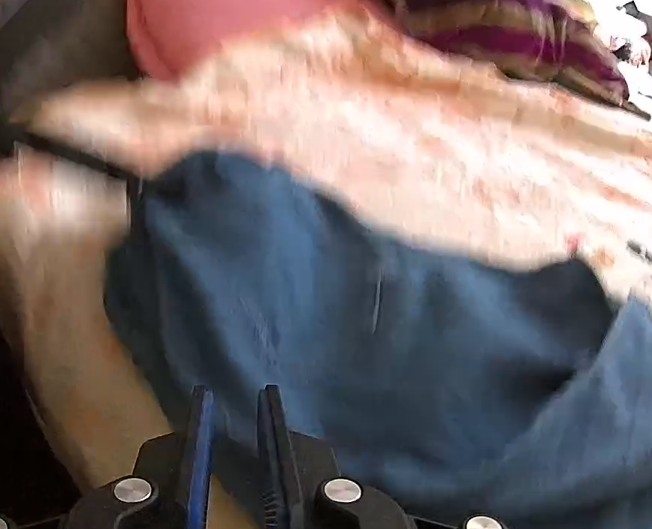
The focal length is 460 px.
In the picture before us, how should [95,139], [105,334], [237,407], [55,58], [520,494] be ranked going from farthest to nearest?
[55,58] → [95,139] → [105,334] → [237,407] → [520,494]

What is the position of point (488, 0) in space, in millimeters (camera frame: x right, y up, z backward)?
(309, 459, -683)

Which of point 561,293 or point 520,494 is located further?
point 561,293

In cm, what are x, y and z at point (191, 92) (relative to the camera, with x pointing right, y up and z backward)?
(-15.4, 21.0, -51.1)

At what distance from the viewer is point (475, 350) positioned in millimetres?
199

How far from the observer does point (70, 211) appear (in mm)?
309

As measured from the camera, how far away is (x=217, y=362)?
0.621ft

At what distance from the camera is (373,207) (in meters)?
0.362

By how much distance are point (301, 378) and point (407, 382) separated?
47 mm

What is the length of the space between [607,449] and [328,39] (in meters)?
0.625

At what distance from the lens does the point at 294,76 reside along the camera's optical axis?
592 mm

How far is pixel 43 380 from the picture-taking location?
233 mm

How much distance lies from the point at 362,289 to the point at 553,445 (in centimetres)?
12.6

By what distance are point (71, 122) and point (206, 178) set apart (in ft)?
1.030

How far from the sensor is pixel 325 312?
0.233 metres

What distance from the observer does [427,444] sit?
171mm

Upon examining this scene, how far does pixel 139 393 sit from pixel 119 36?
61.6 cm

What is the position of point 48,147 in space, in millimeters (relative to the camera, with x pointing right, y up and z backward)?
(-114, 52, -164)

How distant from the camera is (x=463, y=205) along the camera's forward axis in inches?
14.91

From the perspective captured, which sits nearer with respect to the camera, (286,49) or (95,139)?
(95,139)

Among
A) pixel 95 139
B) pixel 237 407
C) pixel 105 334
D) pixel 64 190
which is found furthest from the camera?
pixel 95 139

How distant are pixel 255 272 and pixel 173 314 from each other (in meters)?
0.046

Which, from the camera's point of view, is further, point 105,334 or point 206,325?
point 105,334
